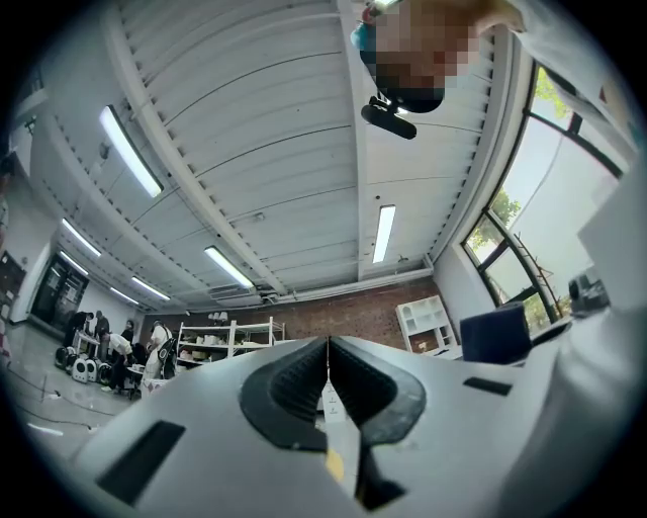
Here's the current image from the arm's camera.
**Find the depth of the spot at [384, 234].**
Approx. 2.10 meters

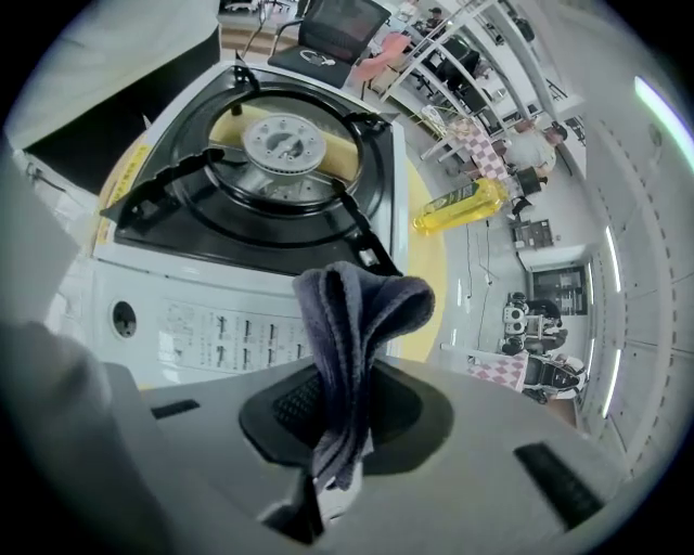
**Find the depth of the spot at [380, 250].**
Approx. 0.12 meters

